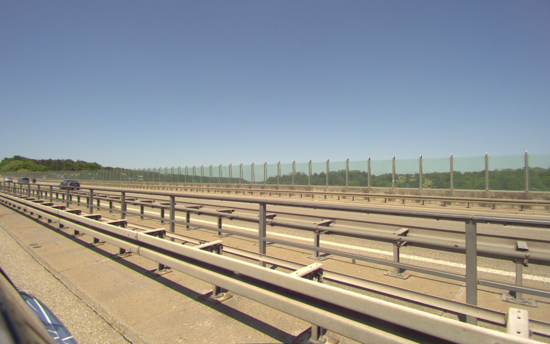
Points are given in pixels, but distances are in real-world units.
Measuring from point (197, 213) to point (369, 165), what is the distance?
19.6 metres

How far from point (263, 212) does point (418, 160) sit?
13.9 m

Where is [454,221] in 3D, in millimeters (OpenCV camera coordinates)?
(7845, 2070, 12178)

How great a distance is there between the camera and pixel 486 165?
61.7ft

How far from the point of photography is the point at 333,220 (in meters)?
11.8

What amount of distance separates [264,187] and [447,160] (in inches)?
696

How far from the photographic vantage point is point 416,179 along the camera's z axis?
851 inches

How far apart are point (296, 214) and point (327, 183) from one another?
13.7 metres

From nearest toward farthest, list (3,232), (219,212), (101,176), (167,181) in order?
(219,212), (3,232), (167,181), (101,176)

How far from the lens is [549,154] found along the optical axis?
17047 millimetres

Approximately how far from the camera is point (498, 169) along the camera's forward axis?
1848 cm

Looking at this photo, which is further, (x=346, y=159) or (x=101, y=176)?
(x=101, y=176)

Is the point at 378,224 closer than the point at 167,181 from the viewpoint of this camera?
Yes

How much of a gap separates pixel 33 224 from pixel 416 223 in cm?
1328

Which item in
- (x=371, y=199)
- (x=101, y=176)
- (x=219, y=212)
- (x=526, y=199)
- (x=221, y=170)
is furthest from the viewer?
(x=101, y=176)

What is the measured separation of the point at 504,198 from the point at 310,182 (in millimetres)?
14858

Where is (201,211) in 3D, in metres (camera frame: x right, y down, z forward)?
(-1.84, 1.06, 7.62)

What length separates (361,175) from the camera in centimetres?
5739

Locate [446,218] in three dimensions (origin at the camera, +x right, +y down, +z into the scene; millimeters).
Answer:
(8157, 2142, 13238)

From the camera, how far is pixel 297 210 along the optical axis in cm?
1608

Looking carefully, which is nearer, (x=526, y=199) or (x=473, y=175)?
(x=526, y=199)

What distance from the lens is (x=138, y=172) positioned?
174ft

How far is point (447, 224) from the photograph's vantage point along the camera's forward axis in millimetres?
10978
